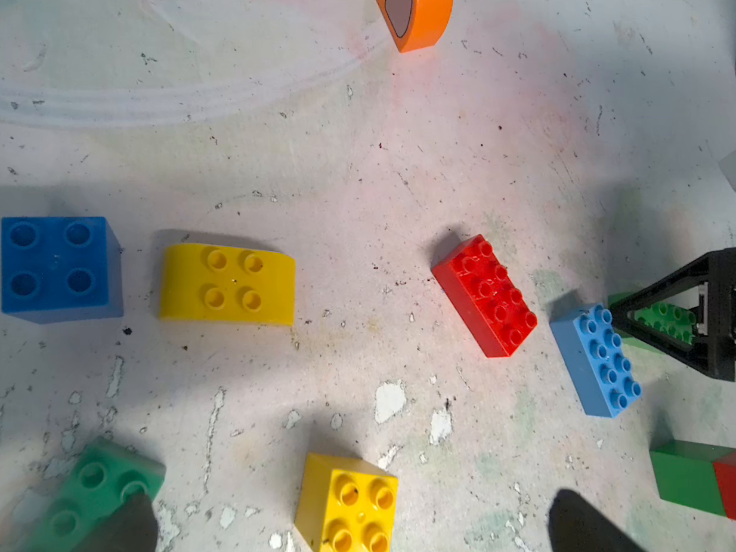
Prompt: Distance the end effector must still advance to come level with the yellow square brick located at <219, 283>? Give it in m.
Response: Roughly 0.097 metres ahead of the tips.

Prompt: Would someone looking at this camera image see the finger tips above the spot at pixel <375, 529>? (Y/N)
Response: Y.

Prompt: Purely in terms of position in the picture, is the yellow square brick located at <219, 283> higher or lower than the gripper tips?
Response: In the picture, the yellow square brick located at <219, 283> appears higher than the gripper tips.

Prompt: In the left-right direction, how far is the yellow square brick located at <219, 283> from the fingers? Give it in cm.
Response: 6.0 centimetres left or so.

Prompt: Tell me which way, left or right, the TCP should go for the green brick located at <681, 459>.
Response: Right, that's it.

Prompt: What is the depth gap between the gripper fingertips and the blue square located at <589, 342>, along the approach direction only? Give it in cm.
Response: The blue square located at <589, 342>: 14.9 centimetres.

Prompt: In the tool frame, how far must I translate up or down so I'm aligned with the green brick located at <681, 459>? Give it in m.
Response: The gripper's vertical error to the green brick located at <681, 459>, expressed in its own frame, is 0.142 metres down.

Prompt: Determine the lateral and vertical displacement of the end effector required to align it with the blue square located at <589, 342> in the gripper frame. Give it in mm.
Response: To line the gripper up with the blue square located at <589, 342> in its own frame, it should move 153 millimetres right and 69 millimetres down.

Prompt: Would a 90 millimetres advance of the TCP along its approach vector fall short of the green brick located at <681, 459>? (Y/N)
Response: Y.

